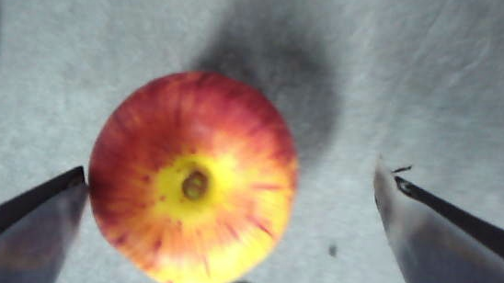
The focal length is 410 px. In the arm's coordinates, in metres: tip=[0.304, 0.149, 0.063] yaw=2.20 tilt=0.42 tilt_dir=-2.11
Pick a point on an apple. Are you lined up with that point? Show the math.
Apple: pixel (194, 162)
Where the gripper would land: (235, 178)
Gap right in the image ≈ -0.011 m
Gap up in the image ≈ 0.007 m
Image right, in the arm's axes = (cos(yaw), sin(yaw)) = (cos(2.20), sin(2.20)) = (-0.589, 0.808)
Image up, in the arm's axes = (-sin(yaw), cos(yaw)) = (-0.808, -0.589)
Move = gap right × image right + gap up × image up = -0.011 × (-0.589, 0.808) + 0.007 × (-0.808, -0.589) = (0.001, -0.013) m
New position = tip + move = (0.304, 0.149) + (0.001, -0.013) = (0.305, 0.136) m
Distance to move = √(0.001² + (-0.013)²) = 0.013 m
Lined up (within 0.02 m)? 0.013 < 0.02, so yes
